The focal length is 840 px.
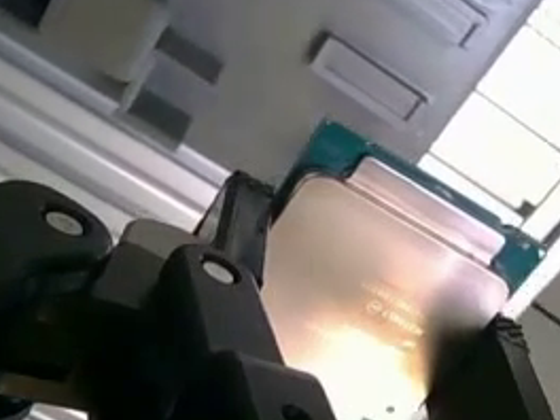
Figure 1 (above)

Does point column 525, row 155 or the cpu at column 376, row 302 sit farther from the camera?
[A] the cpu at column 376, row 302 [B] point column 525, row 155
B
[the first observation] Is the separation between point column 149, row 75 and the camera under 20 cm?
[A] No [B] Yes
A
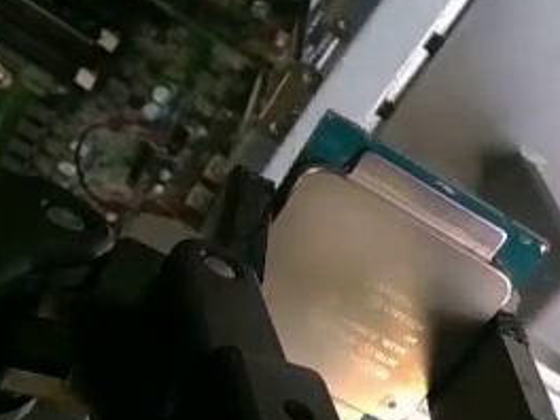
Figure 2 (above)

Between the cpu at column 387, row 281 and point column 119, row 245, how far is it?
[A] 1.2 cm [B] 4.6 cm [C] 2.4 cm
B
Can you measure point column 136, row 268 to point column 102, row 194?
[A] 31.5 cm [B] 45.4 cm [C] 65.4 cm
A
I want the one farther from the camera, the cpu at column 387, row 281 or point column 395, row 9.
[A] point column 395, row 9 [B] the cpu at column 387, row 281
A
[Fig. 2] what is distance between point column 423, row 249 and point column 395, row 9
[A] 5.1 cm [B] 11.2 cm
B
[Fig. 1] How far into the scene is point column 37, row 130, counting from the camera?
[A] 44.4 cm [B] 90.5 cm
A
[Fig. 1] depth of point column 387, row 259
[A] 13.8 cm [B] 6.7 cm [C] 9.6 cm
A
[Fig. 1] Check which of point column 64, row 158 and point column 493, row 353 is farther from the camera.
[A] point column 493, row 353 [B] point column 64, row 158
B
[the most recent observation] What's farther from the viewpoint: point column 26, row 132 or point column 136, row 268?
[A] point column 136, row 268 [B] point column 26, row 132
B
